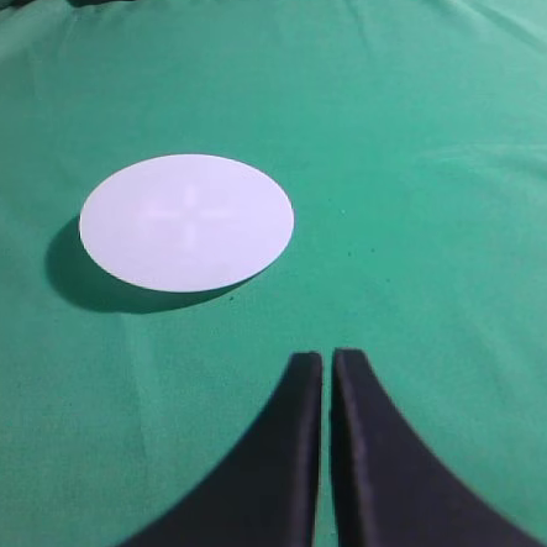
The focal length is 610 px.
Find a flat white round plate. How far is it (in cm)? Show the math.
Location: (185, 221)
Edge pixels: (79, 223), (293, 223)
Apparent size = 293 - 79 = 214 px
Physical size ≈ 11.9 cm
Distance = focal length * physical size / apparent size = 610 * 11.9 / 214 = 33.9 cm
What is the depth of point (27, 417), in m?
0.261
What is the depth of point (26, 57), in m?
0.548
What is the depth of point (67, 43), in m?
0.568
